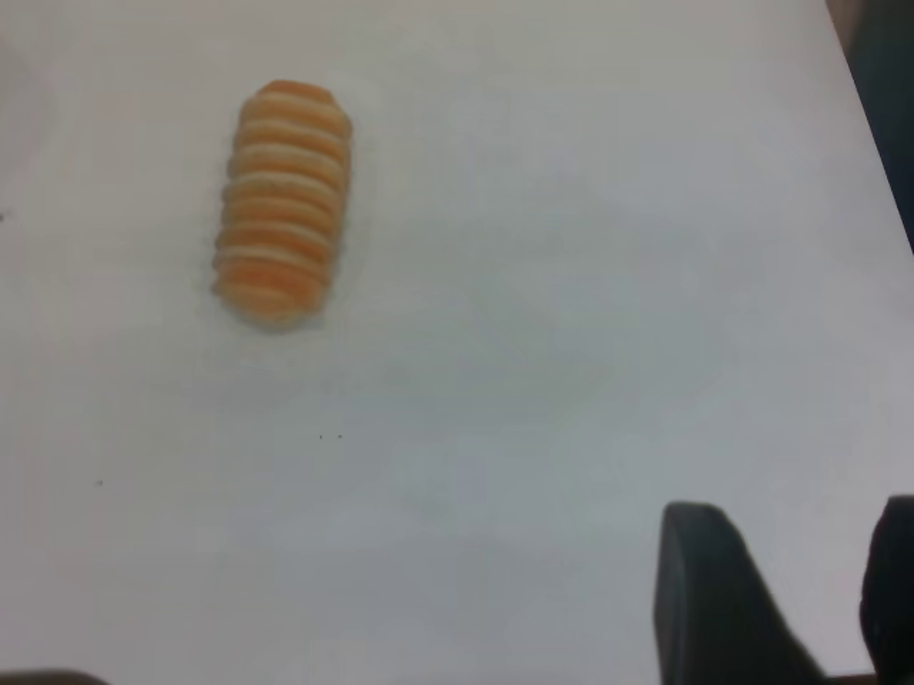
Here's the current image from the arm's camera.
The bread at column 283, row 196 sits 0.452 m from the camera.
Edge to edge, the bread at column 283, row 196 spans 0.062 m.
